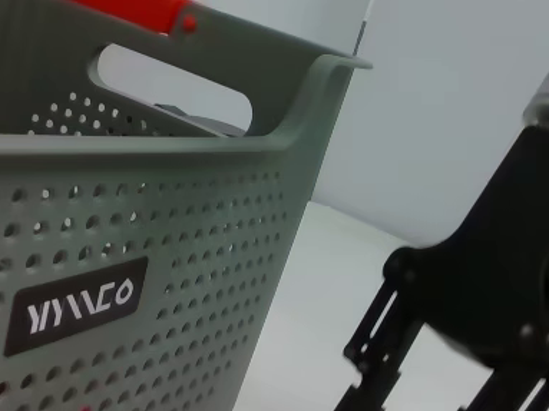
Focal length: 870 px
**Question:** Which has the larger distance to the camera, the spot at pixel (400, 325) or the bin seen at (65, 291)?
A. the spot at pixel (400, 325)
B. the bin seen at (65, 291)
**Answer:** A

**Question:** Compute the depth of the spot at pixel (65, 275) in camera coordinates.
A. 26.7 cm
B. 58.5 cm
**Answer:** A

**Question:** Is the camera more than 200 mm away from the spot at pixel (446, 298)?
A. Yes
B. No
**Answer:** A

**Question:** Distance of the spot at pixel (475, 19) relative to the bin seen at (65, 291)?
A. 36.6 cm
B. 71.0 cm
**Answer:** B

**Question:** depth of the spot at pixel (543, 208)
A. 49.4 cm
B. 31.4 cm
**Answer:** B

